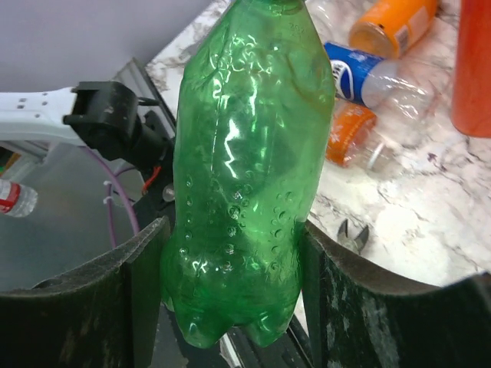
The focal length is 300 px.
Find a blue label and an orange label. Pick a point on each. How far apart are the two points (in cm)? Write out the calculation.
Blue label: pixel (351, 64), depth ≈ 31.6 cm
Orange label: pixel (355, 120), depth ≈ 30.5 cm
Difference in the image plane ≈ 6.2 cm
Depth difference = 31.6 - 30.5 = 1.1 cm
Total distance = √(difference in the image plane² + depth difference²) = √(6.2² + 1.1²) = 6.3 cm
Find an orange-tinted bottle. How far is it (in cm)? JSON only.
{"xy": [471, 106], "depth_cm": 25.4}
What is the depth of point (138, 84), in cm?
60.7
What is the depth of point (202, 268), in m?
0.114
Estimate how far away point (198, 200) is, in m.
0.114
